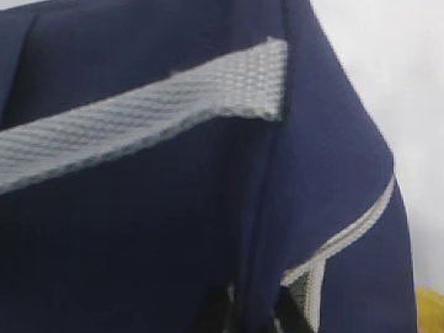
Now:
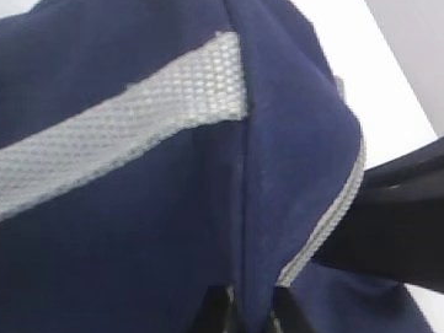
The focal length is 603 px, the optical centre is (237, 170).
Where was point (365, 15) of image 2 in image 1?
out of view
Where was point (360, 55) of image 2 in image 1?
out of view
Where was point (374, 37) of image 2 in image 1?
out of view
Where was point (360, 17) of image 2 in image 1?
out of view
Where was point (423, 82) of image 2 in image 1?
out of view
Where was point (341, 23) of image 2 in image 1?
out of view
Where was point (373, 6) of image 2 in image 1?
out of view
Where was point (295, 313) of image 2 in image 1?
on the gripper
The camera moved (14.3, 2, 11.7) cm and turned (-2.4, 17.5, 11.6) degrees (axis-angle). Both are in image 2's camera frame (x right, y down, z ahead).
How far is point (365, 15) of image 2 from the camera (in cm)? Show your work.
In image 1: out of view, so can't triangulate
Depth ~ 79.4 cm
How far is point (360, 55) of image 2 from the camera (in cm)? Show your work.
In image 1: out of view, so can't triangulate
Depth ~ 73.1 cm
